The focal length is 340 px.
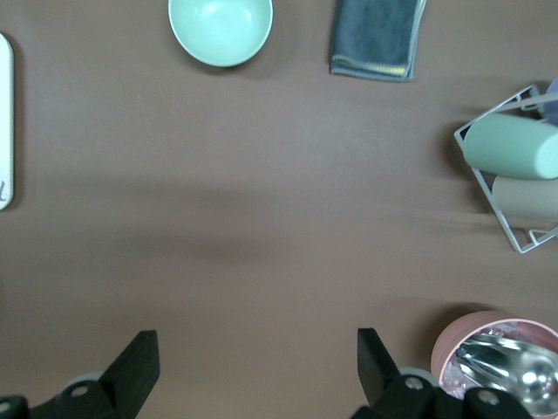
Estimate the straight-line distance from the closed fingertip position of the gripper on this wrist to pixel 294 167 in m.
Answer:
0.379

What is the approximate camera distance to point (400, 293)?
55.4 centimetres

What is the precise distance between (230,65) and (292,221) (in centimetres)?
24.3

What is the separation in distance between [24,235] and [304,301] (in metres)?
0.458

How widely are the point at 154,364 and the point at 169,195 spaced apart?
15.97 inches

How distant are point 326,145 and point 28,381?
24.94 inches

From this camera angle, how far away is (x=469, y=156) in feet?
1.505

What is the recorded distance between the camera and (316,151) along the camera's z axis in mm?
517

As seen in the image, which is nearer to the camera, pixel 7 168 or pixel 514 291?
pixel 7 168

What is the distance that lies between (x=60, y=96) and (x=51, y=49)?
0.066 metres

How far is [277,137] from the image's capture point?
51.2 centimetres

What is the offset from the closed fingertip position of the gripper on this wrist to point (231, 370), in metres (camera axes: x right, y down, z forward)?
(-0.073, 0.211, 0.406)

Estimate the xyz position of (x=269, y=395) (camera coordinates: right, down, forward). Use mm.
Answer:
(-19, 319, 578)

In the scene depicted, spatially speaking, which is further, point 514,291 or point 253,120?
point 514,291

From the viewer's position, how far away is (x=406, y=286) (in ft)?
1.812

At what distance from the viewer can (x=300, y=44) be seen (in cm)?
49.2

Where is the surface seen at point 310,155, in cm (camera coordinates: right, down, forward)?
(4.6, -8.4, 51.7)

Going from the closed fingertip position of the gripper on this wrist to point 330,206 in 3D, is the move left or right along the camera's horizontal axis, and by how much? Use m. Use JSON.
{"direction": "right", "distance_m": 0.087}

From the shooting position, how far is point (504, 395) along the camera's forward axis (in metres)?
0.094

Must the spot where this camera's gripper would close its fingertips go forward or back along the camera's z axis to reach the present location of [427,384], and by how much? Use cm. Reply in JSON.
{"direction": "back", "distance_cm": 6.1}

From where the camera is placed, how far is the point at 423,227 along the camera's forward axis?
1.764 feet

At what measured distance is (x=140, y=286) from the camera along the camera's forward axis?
1.786ft

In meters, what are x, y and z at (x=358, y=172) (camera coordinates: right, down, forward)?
(0.120, -0.060, 0.523)

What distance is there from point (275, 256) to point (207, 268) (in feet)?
0.359
